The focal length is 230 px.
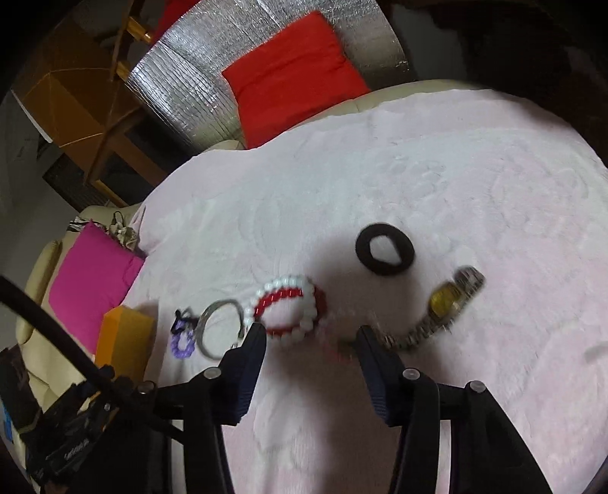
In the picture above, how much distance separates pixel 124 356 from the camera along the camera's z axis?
256 mm

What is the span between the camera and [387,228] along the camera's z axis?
0.181 m

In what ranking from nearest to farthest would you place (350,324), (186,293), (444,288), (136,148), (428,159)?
(444,288) → (350,324) → (428,159) → (186,293) → (136,148)

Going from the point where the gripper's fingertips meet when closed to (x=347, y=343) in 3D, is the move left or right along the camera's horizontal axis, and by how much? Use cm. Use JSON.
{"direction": "right", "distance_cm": 2.7}

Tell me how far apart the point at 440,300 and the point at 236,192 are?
0.376m

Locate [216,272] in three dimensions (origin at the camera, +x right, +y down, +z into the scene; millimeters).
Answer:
(-116, 6, 284)

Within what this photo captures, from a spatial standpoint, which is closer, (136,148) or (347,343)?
(347,343)

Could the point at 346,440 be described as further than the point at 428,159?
No

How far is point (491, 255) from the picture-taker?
0.127 m

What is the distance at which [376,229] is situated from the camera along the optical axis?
0.610ft

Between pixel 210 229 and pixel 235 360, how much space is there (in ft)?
1.086

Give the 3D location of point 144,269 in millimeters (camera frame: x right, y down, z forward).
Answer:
(-450, 3, 530)

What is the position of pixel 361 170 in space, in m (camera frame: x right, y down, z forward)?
(0.061, -0.109, 0.241)

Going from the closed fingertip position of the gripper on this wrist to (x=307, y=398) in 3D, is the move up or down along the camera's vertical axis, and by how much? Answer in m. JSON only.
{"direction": "down", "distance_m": 0.055}

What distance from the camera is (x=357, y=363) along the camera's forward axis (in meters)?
0.144

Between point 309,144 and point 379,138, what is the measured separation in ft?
0.420

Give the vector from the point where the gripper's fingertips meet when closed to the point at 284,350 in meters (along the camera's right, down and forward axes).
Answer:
(-0.020, 0.029, 0.046)

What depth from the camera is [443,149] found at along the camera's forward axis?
0.195 m

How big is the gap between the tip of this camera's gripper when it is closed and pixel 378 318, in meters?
0.054

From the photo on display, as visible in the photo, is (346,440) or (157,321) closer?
(346,440)

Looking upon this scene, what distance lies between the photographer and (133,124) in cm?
67.2

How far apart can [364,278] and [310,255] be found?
0.059 meters

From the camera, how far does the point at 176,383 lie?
0.733 ft

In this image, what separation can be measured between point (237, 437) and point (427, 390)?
0.165m

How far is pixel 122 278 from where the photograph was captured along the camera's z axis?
1.792 ft

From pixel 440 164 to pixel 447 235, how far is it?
3.52 inches

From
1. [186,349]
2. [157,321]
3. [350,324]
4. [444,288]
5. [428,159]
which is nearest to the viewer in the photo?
[444,288]
